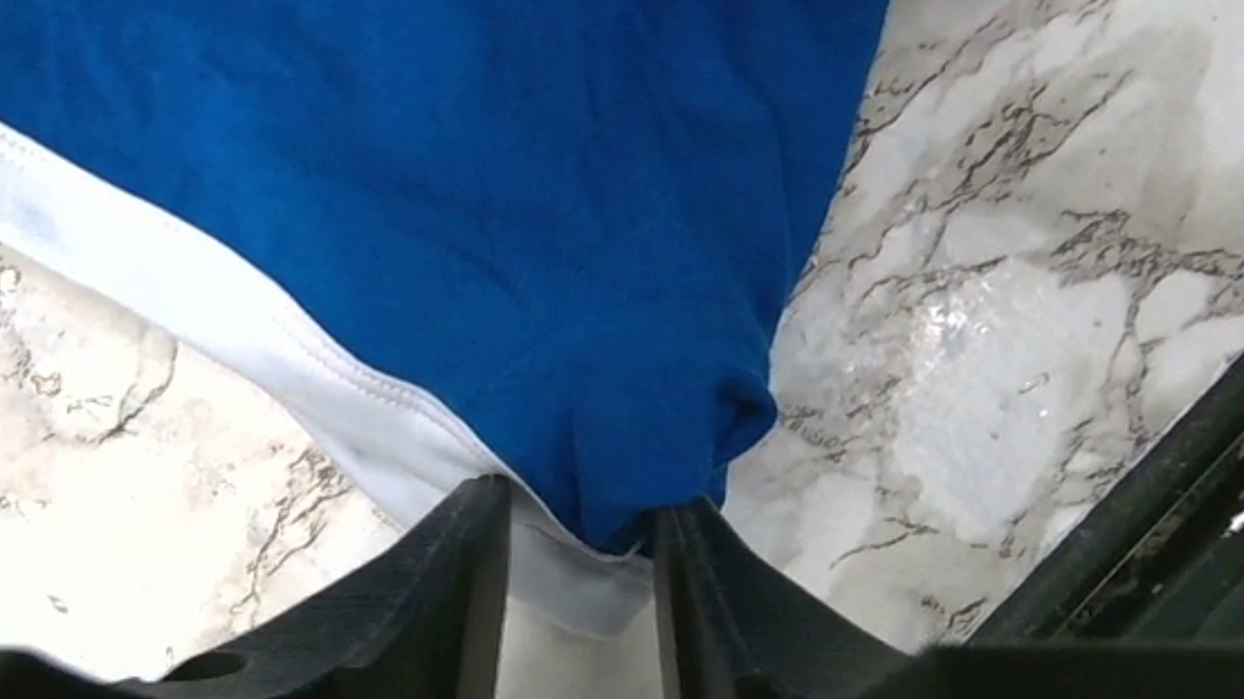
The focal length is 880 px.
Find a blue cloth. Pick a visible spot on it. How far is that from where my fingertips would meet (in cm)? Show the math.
Where the fingertips would meet: pixel (580, 502), depth ≈ 14.9 cm
Blue cloth: pixel (531, 149), depth ≈ 15.6 cm
Ahead = object depth − fingertip depth = 15.6 − 14.9 = 0.7 cm
Right of the fingertips ≈ -0.9 cm
Down from the fingertips ≈ -6.1 cm
Straight-line distance = √(ahead² + right² + down²) = √(0.7² + (-0.9)² + (-6.1)²) = 6.2 cm
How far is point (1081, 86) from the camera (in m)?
0.170
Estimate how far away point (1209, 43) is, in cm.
17.1
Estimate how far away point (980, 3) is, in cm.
17.0
